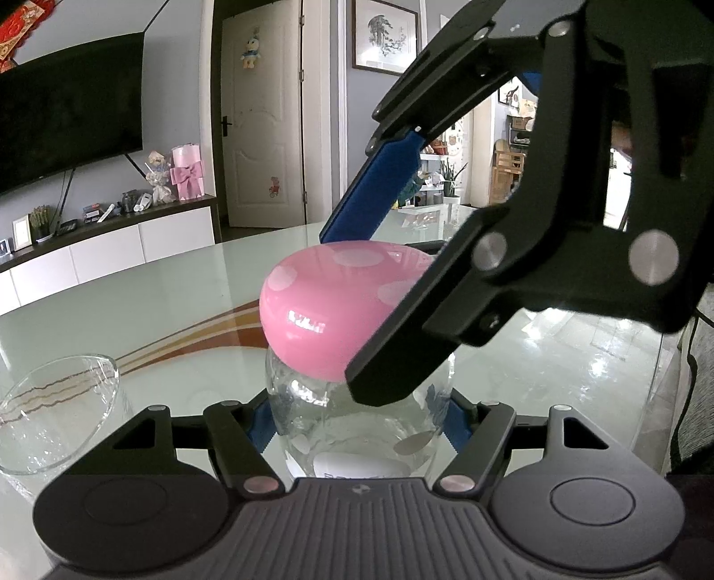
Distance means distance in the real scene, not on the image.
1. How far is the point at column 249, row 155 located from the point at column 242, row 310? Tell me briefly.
3.11 metres or so.
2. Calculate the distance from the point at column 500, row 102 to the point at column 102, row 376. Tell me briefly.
The distance is about 4.96 metres.
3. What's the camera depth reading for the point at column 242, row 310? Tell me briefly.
Around 0.50 metres.
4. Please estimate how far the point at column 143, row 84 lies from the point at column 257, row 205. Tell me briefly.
Somewhere around 1.88 metres.
